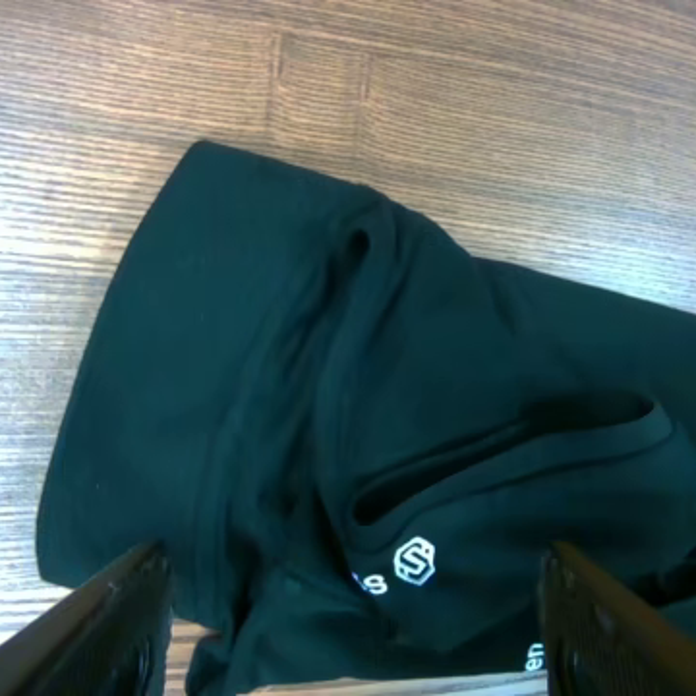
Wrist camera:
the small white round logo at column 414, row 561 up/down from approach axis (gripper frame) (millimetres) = 104 down
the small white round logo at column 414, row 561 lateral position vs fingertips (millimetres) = 21 to the right
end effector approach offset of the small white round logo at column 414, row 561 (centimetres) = 10.7
